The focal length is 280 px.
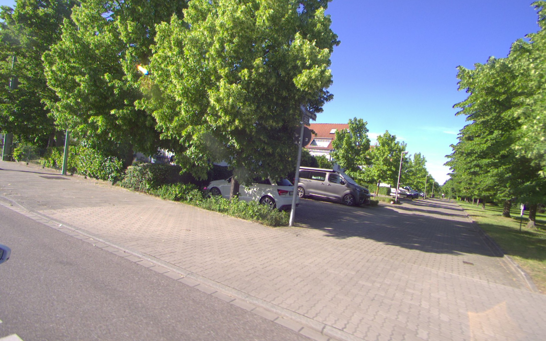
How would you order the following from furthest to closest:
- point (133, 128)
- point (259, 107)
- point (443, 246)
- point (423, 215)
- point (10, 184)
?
1. point (423, 215)
2. point (133, 128)
3. point (10, 184)
4. point (443, 246)
5. point (259, 107)

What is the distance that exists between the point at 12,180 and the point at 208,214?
8.15 m

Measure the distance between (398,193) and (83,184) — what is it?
40274 mm

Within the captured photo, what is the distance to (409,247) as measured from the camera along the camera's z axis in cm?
752

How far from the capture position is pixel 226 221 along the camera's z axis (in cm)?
772

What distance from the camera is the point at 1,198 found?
7.24 metres

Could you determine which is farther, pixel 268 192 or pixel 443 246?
pixel 268 192

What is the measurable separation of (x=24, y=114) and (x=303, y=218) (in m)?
16.5

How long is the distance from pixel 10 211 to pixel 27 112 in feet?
42.5

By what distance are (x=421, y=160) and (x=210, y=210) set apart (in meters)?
56.4

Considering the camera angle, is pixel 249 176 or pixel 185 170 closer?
pixel 249 176

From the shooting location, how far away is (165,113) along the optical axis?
27.2 feet

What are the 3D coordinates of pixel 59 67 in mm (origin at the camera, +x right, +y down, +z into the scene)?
(-7757, -3848, 10133)

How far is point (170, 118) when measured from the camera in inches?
323

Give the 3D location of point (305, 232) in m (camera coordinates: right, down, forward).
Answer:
(0.88, 1.45, 7.84)

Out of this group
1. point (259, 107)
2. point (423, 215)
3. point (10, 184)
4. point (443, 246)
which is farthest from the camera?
point (423, 215)

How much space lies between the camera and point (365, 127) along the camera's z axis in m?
20.3

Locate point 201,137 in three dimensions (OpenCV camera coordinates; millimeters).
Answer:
(-1862, -996, 7177)

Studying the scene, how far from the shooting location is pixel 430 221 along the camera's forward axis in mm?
14936

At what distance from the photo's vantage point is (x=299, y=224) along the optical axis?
880 centimetres

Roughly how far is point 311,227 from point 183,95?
504cm

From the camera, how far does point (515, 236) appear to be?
1214cm

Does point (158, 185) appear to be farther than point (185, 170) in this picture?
Yes
